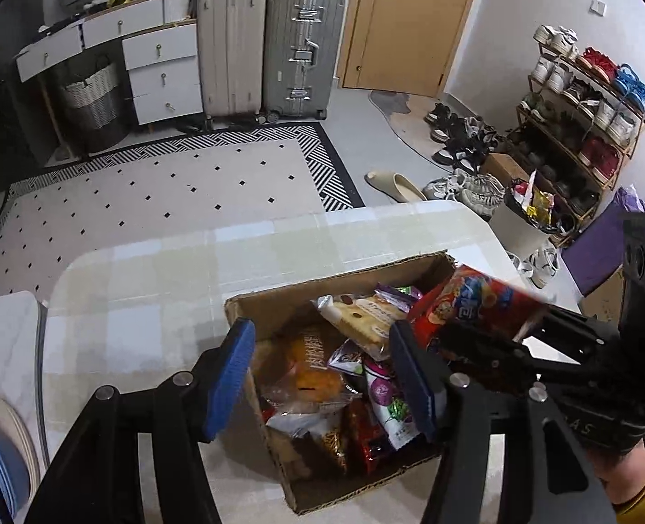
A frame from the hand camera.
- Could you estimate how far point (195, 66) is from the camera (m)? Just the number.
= 0.974
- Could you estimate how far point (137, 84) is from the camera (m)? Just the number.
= 0.932
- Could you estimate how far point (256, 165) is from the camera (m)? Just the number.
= 1.120
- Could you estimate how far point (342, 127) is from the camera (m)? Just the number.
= 1.396
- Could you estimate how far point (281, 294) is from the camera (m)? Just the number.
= 0.210
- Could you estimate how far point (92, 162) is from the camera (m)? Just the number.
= 1.046
